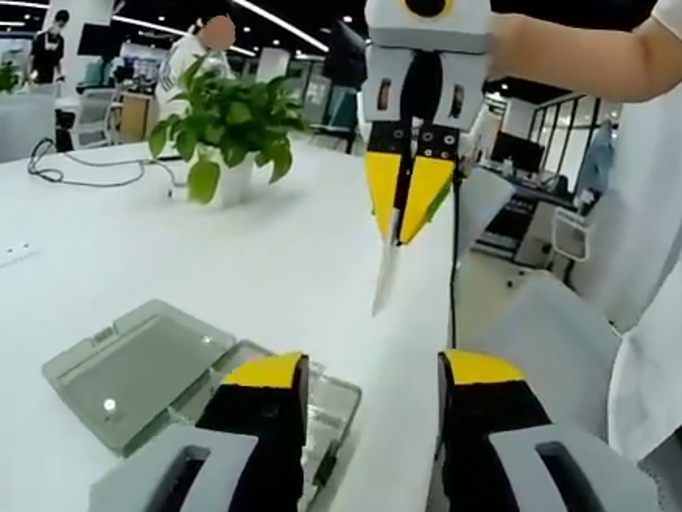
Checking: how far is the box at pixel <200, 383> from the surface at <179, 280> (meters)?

about 0.21 m

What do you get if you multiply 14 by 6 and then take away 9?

It comes to 75

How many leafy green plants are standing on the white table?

There is one leafy green plant on the table.

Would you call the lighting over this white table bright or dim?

Bright

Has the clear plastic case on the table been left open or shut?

Open

